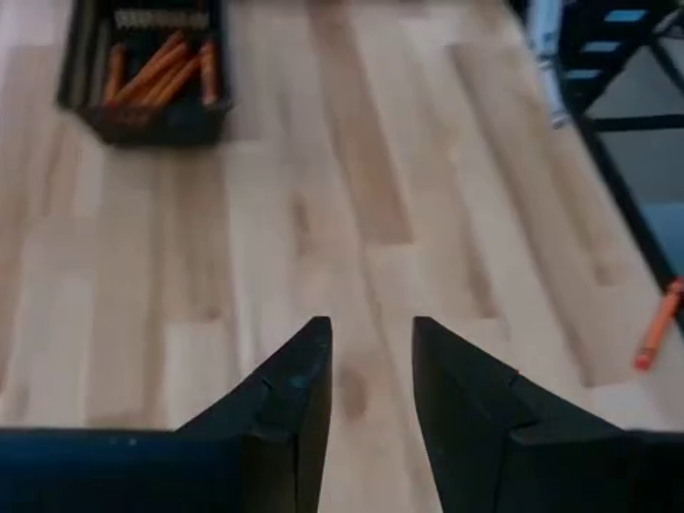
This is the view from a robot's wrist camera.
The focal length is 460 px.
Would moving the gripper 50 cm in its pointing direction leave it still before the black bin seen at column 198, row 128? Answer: no
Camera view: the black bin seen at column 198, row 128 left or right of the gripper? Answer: Hmm, left.
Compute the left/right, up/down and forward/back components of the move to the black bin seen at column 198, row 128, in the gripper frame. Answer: It's 10.8 cm to the left, 3.1 cm up and 24.7 cm forward.
